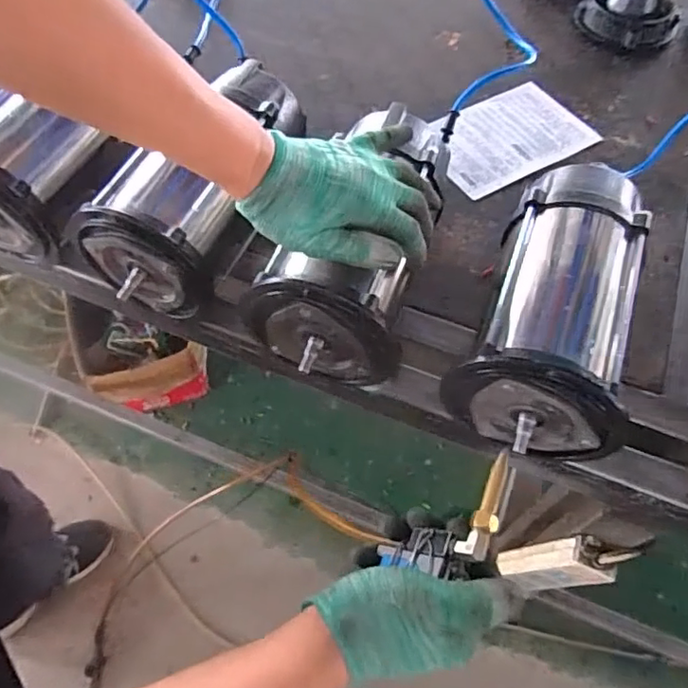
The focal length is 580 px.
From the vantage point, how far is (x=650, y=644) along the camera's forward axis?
0.999 meters

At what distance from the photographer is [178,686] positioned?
323 mm

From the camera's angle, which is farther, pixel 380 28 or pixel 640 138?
pixel 380 28

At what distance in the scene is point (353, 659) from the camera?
1.133 feet

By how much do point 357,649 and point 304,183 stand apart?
30.7cm

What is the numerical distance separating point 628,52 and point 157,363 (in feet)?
3.371

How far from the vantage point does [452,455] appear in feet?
4.123

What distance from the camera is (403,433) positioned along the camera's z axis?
1.312 metres

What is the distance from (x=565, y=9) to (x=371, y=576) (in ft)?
3.031

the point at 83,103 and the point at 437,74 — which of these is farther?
the point at 437,74

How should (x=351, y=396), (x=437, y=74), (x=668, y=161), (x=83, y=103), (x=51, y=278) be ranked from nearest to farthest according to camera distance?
(x=83, y=103) → (x=351, y=396) → (x=51, y=278) → (x=668, y=161) → (x=437, y=74)

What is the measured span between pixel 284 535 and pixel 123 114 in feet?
3.430

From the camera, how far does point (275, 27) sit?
851mm

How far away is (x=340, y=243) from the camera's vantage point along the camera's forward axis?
16.40 inches

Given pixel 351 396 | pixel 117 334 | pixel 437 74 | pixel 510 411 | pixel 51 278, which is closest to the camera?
pixel 510 411

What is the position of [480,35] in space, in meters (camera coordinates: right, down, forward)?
(0.199, -0.449, 0.839)

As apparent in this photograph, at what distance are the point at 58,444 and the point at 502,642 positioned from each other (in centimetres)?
106.7

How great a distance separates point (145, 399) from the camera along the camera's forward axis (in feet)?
4.351

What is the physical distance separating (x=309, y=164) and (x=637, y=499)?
1.328ft

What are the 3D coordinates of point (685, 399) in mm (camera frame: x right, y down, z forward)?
(324, 53, 546)

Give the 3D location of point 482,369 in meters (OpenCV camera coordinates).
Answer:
(0.104, 0.019, 0.431)

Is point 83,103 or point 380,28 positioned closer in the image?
point 83,103

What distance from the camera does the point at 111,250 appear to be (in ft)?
1.704
